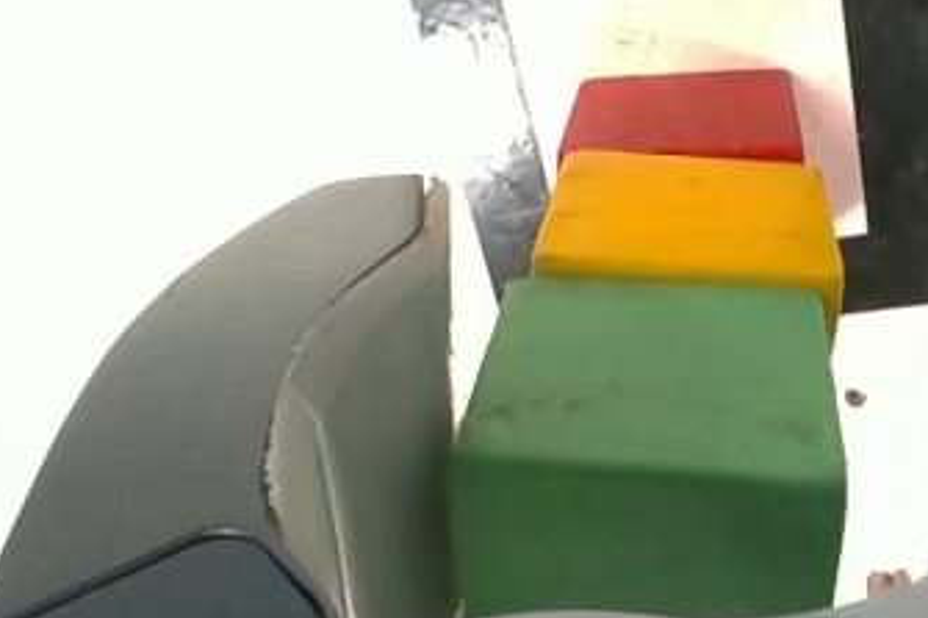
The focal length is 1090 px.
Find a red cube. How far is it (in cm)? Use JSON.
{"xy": [680, 117], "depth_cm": 18.8}
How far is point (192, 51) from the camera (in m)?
0.229
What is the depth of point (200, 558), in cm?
7.2
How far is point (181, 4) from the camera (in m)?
0.225
